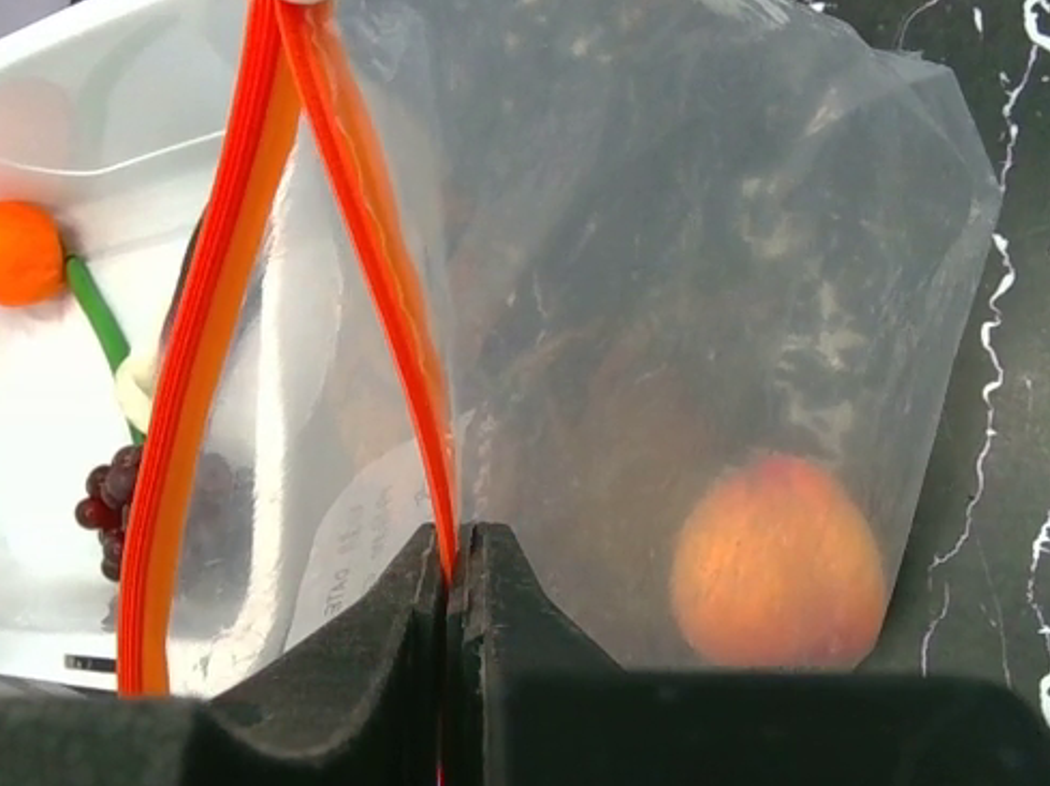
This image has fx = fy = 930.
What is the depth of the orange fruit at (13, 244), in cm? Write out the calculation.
Physical size: about 6.8 cm
Edge pixels: (4, 202), (27, 303)
Size in the image = sqrt((27 - 4)^2 + (303 - 202)^2) = 104 px
Distance = focal length * physical size / size in the image = 930 * 6.8 / 104 = 60.8 cm
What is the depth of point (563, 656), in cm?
9.0
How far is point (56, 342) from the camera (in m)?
0.662
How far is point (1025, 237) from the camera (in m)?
0.356
